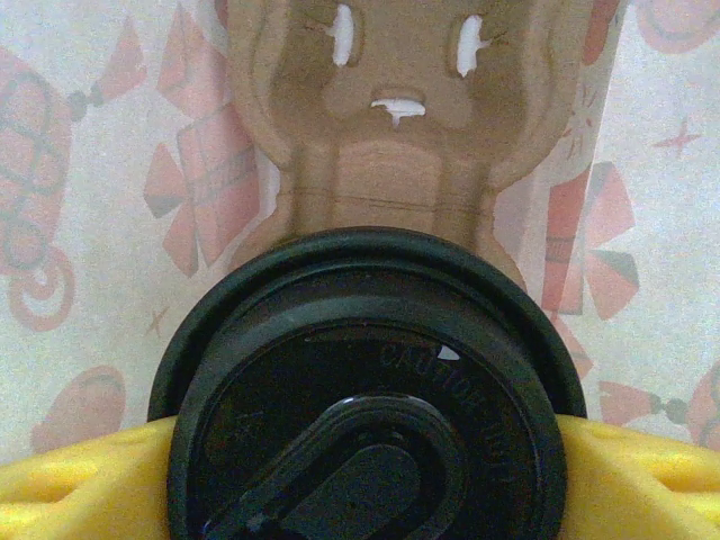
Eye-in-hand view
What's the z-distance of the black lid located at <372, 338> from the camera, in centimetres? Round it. Its depth is about 7cm.
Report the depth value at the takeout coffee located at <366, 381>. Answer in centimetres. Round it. It's roughly 7cm from the lens.
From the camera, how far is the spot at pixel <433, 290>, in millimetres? Depth: 82mm.
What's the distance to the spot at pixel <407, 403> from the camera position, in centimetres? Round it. About 7cm.
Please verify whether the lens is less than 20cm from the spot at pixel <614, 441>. Yes.
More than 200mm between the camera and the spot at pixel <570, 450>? No.
